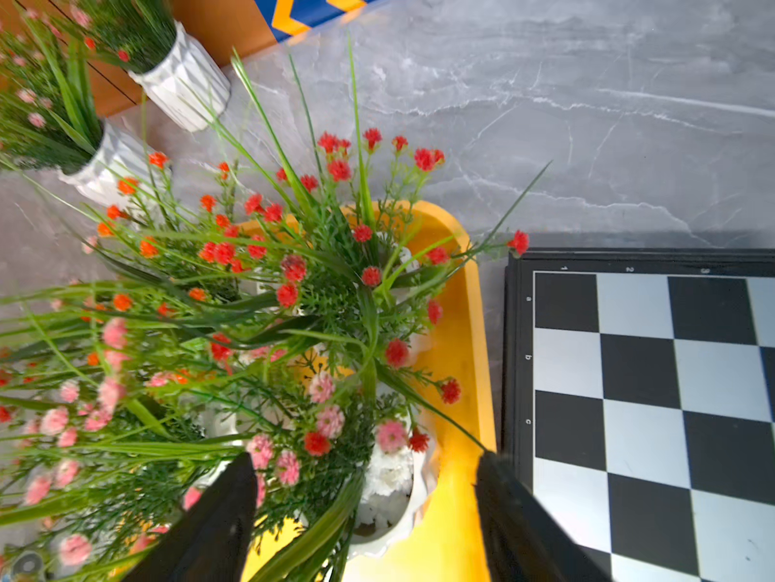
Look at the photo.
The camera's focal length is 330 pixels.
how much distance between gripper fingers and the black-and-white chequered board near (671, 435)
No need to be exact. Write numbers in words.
Eighteen centimetres.

